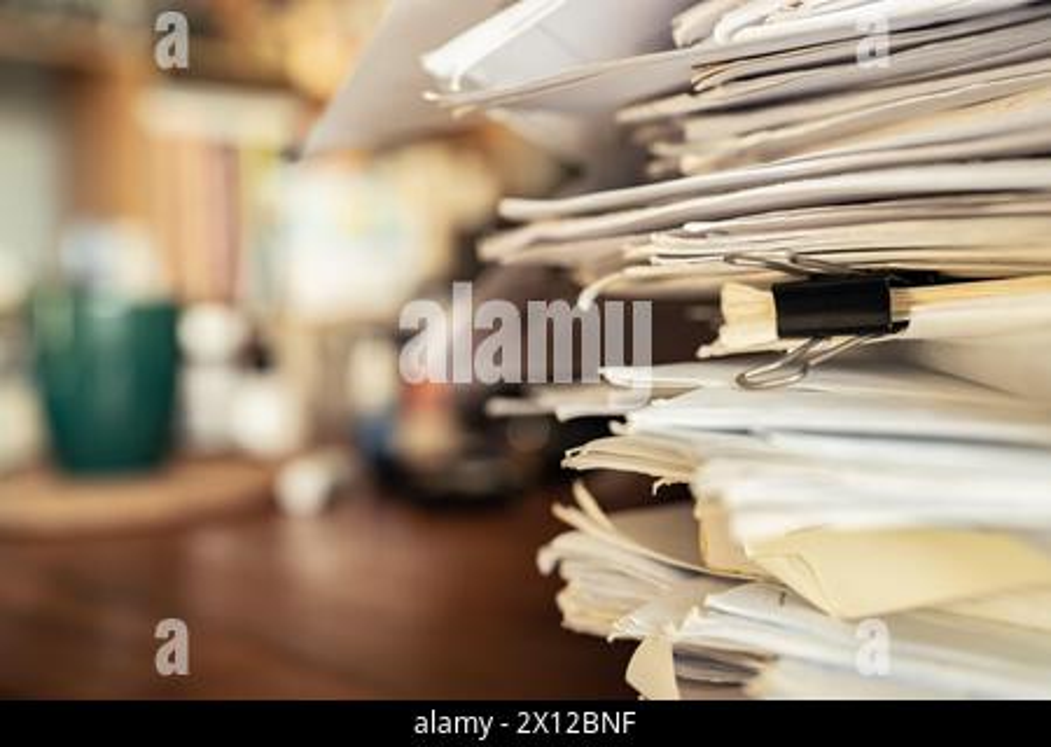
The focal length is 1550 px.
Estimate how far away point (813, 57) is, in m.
0.363
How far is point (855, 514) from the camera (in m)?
0.320
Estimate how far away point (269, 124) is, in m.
1.298
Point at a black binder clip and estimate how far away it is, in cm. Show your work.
Position in the image: (825, 313)
Opposite edges: (736, 379), (930, 274)
Span in pixels = √((930 − 736)² + (379 − 274)²) = 221 px
Physical span ≈ 5.0 cm
Distance = focal length × physical span ÷ span in pixels = 1550 × 5.0 ÷ 221 = 35.1 cm
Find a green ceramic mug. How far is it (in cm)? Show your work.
Position in the image: (106, 379)
Opposite edges: (87, 295), (122, 470)
Span in pixels = √((122 − 87)² + (470 − 295)²) = 178 px
Physical span ≈ 10.6 cm
Distance = focal length × physical span ÷ span in pixels = 1550 × 10.6 ÷ 178 = 92.3 cm
